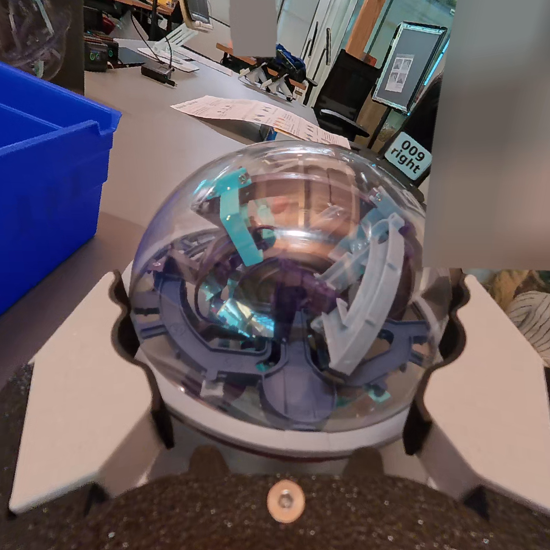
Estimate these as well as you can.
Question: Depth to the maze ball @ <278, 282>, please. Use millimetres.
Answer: Roughly 111 millimetres.

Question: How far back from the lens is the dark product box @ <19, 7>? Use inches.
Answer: Roughly 13.5 inches.

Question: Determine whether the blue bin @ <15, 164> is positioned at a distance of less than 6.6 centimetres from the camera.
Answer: No.

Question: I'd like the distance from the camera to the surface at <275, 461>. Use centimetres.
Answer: Roughly 17.0 centimetres.

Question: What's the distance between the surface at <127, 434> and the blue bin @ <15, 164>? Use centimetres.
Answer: Roughly 14.8 centimetres.

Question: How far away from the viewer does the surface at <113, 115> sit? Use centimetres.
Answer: Roughly 22.7 centimetres.

